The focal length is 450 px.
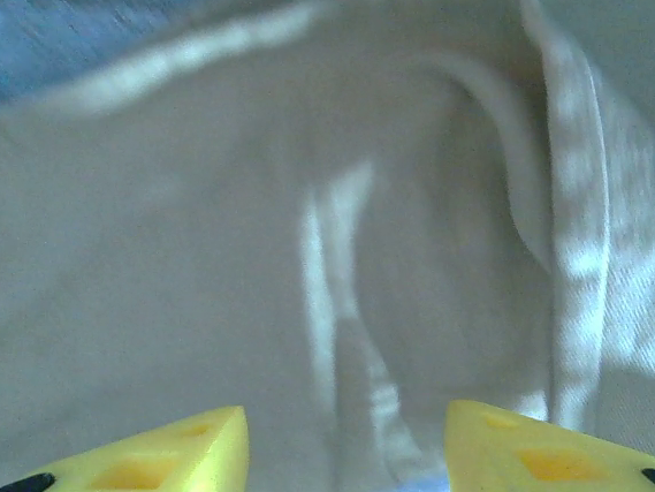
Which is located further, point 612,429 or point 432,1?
point 432,1

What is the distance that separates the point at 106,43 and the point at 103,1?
22 mm

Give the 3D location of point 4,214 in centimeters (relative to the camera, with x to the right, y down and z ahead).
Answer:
(-18.1, -1.7, 25.5)

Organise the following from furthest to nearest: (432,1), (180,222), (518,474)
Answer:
1. (180,222)
2. (432,1)
3. (518,474)

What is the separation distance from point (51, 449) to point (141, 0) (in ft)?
0.806

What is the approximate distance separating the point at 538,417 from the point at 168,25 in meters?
0.256

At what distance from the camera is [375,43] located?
20.5 cm

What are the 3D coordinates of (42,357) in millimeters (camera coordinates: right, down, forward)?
(-158, 62, 250)

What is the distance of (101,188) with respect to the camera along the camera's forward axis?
0.240 m

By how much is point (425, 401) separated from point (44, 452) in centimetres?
21.2

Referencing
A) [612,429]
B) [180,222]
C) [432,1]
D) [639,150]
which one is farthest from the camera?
[180,222]

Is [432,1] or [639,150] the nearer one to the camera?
[639,150]

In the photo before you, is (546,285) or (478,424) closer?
(478,424)

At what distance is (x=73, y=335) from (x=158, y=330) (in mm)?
52

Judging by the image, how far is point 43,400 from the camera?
0.250 m

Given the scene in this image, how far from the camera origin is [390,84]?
0.669 ft

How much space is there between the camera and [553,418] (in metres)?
0.177

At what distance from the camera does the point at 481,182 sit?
0.639ft

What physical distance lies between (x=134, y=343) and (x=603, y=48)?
0.259 metres

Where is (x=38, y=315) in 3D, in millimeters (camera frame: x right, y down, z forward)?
(-159, 38, 250)

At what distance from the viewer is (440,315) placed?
0.199 metres

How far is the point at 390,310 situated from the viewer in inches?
8.04

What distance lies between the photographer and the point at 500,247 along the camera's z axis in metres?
0.193
